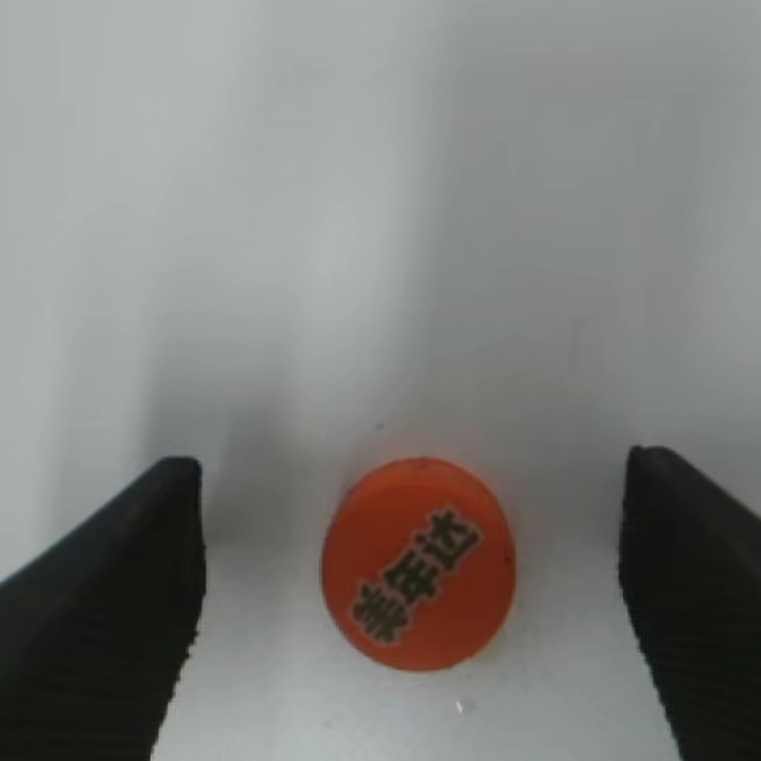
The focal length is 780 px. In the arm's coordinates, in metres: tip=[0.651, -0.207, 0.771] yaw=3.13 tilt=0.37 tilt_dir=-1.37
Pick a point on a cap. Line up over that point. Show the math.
Cap: at (417, 563)
Where the gripper would land: (417, 514)
Gap right in the image ≈ 0.000 m
Gap up in the image ≈ -0.003 m
Image right, in the arm's axes = (cos(yaw), sin(yaw)) = (cos(3.13), sin(3.13)) = (-1.000, 0.012)
Image up, in the arm's axes = (-sin(yaw), cos(yaw)) = (-0.012, -1.000)
Move = gap right × image right + gap up × image up = 0.000 × (-1.000, 0.012) + (-0.003) × (-0.012, -1.000) = (0.000, 0.003) m
Goal = tip + move = (0.651, -0.207) + (0.000, 0.003) = (0.651, -0.204) m
Length of the move = √(0.000² + 0.003²) = 0.003 m
Lined up already (within 0.02 m)? 0.003 < 0.02, so yes
